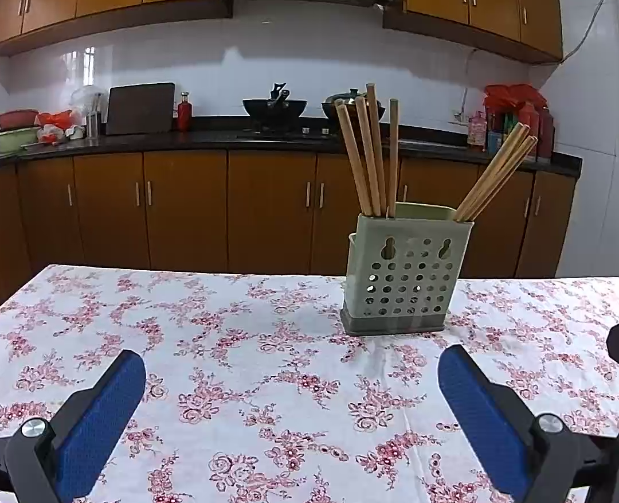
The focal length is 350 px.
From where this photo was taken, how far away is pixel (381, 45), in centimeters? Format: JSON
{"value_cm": 184.3}
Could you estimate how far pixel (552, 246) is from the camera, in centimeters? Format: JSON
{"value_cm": 177.5}
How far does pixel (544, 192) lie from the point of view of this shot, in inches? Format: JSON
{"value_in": 64.6}
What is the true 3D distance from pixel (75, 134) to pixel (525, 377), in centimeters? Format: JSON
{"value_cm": 234.5}
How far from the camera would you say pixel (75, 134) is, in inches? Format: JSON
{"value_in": 68.2}
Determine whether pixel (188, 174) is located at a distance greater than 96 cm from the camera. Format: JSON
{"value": true}
